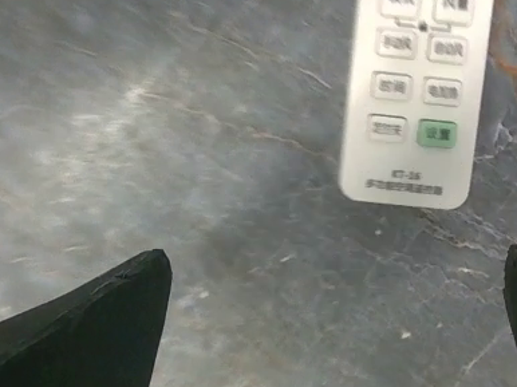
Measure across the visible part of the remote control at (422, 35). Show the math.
Actual size ≈ 3.5 cm
Edge pixels: (356, 29), (488, 42)
Size in the image = √((488 - 356)² + (42 - 29)²) = 133 px
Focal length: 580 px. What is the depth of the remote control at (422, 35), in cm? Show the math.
Depth = focal length · actual size / size in the image = 580 · 3.5 / 133 = 15.3 cm
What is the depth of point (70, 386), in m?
0.10
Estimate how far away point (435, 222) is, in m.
0.18
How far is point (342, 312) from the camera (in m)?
0.18
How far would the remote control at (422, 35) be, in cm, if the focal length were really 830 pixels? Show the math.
Depth = focal length · actual size / size in the image = 830 · 3.5 / 133 = 21.8 cm
